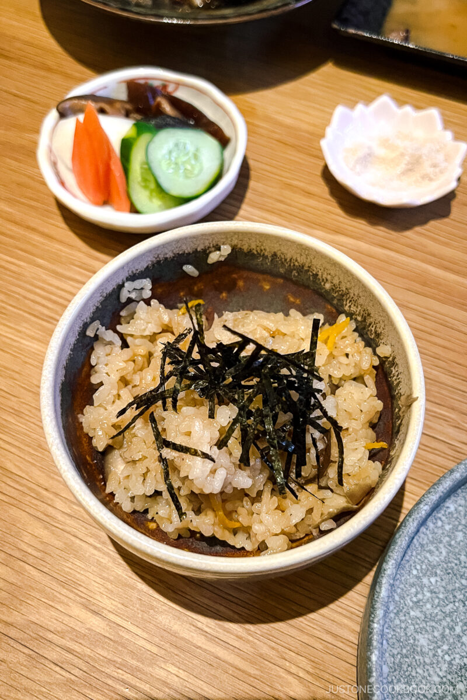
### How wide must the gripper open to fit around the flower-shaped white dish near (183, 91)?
Approximately 8.4 cm

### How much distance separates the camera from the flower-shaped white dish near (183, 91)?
Approximately 27.9 cm

